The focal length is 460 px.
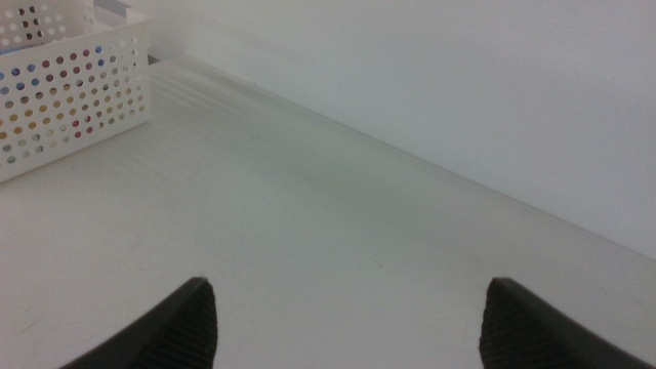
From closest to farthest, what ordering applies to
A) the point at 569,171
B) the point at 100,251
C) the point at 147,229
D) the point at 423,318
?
the point at 423,318 < the point at 100,251 < the point at 147,229 < the point at 569,171

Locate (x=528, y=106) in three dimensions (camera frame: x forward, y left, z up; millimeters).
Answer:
(540, -232, 90)

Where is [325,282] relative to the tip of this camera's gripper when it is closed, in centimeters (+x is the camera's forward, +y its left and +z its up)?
(34.3, 0.9, -6.7)

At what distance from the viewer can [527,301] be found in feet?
0.328

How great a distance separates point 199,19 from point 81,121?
0.328 meters

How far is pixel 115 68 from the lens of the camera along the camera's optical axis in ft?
1.861

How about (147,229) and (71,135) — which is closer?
(147,229)

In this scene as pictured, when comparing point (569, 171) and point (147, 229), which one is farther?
point (569, 171)

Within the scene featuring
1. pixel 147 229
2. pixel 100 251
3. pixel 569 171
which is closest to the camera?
pixel 100 251

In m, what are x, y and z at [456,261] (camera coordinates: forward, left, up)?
(0.500, -0.139, -0.084)

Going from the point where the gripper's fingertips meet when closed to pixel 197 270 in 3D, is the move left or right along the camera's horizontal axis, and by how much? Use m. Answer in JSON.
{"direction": "left", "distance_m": 0.135}

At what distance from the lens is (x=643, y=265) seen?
51.8 cm

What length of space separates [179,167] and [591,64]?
0.480m

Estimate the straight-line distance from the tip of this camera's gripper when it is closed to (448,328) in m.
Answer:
0.344

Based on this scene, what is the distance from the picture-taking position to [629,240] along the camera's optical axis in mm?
542

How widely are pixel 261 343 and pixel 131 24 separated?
404 mm

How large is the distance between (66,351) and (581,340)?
1.335 feet

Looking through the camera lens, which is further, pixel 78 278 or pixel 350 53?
pixel 350 53

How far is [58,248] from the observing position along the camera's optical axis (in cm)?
46.3

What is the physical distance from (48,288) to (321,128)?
40.7 centimetres

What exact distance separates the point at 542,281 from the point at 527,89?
0.214m

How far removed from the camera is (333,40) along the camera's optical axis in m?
0.658

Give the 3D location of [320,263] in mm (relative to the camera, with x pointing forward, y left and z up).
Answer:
(481, 8, -83)

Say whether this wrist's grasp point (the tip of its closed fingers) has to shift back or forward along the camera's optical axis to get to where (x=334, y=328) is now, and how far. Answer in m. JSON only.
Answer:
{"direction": "forward", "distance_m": 0.301}

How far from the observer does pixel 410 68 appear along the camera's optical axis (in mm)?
607

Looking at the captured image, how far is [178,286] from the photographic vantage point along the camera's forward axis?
17.32 inches

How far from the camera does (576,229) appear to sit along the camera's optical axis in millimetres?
562
